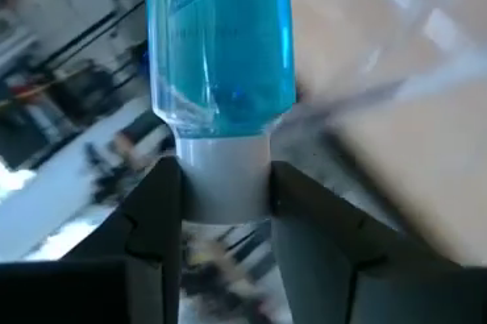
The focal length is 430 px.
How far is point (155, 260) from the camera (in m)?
0.06
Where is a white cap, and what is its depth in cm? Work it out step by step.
Position in the image: (225, 179)
Endpoints: (222, 139), (227, 223)
Span in pixels = √((227 − 222)² + (223 − 139)²) = 84 px
Real span ≈ 1.8 cm
Distance from the camera = focal length × real span ÷ span in pixels = 430 × 1.8 ÷ 84 = 9.2 cm
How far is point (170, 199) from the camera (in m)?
0.08
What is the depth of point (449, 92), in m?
0.26
